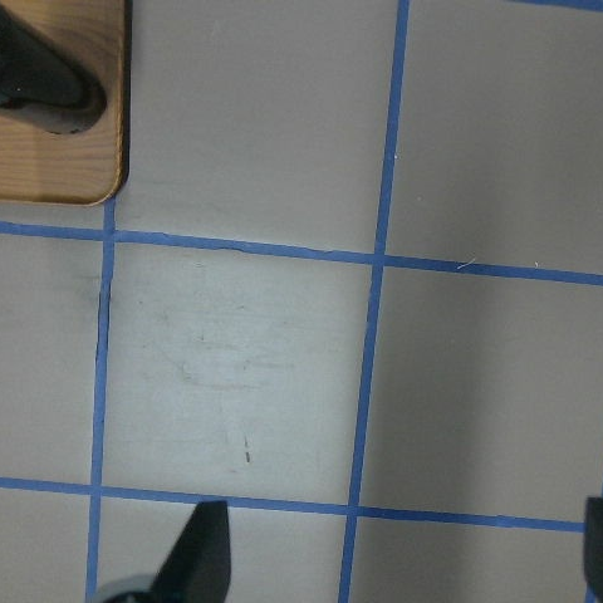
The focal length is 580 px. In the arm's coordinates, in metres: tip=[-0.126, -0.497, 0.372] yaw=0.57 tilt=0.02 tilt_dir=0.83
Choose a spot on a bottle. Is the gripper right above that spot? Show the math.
Bottle: pixel (9, 72)
Spot straight below the gripper: (362, 325)
Error right in the picture ≈ -0.226 m
Error up in the picture ≈ 0.183 m
Picture right, in the arm's axes = (cos(yaw), sin(yaw)) = (cos(0.57), sin(0.57)) = (0.842, 0.540)
Picture up, in the arm's axes = (-sin(yaw), cos(yaw)) = (-0.540, 0.842)
Move = error right * picture right + error up * picture up = -0.226 * (0.842, 0.540) + 0.183 * (-0.540, 0.842) = (-0.289, 0.032) m
Goal = tip + move = (-0.126, -0.497) + (-0.289, 0.032) = (-0.415, -0.465) m
Distance to move = sqrt((-0.289)^2 + 0.032^2) = 0.291 m
Lined up (within 0.02 m)? 0.291 >= 0.02, so no
